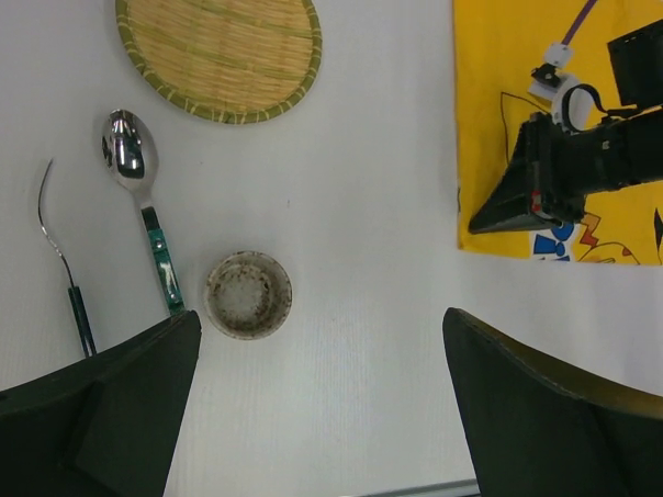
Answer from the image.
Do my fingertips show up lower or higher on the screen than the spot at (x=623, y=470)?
The fingertips are higher in the shot.
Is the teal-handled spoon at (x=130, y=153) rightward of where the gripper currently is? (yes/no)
no
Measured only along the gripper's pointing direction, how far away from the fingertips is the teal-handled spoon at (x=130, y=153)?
0.198 meters in the pointing direction.
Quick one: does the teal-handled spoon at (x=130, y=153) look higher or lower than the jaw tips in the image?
The teal-handled spoon at (x=130, y=153) is higher in the image.
